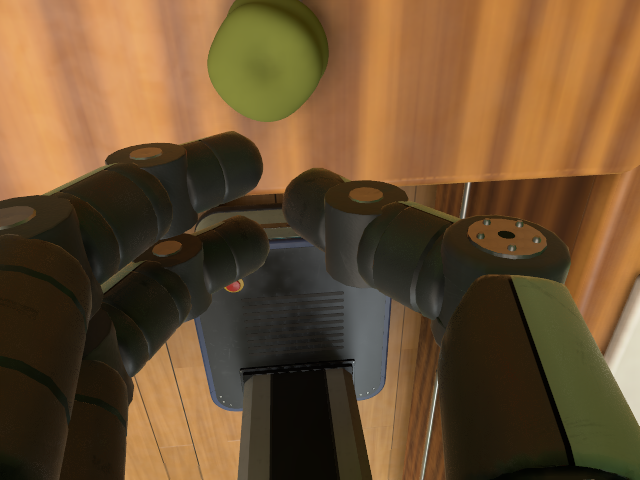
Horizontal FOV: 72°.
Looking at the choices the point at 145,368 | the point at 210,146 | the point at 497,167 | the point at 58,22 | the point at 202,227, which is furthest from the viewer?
the point at 145,368

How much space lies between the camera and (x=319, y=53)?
0.290 metres

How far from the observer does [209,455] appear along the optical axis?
1726mm

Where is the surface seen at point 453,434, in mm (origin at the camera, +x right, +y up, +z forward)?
(21, -30, 68)

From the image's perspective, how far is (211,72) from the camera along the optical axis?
29.2 cm

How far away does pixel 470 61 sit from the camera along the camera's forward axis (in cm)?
34.8

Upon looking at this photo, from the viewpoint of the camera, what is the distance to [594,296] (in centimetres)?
48.6

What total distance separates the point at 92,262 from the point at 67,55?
298 millimetres

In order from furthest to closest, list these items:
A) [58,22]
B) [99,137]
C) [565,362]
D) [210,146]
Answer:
[99,137], [58,22], [210,146], [565,362]

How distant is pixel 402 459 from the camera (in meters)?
1.853

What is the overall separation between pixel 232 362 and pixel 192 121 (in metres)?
0.895

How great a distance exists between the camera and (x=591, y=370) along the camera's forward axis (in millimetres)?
67

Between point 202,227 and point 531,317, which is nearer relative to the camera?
point 531,317

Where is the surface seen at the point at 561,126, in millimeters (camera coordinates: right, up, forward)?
(210, 99, 383)

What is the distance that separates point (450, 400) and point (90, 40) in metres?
0.352

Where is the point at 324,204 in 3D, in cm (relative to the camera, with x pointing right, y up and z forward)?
(0.1, 1.0, 12.8)

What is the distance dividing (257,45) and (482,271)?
24.0 cm

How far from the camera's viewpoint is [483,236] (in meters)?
0.097

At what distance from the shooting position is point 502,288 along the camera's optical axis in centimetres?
8.4

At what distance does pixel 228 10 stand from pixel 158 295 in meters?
0.267

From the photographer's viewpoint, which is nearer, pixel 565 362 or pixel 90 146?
pixel 565 362

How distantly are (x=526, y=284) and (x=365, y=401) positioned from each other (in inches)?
66.14

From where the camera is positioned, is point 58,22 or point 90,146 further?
point 90,146
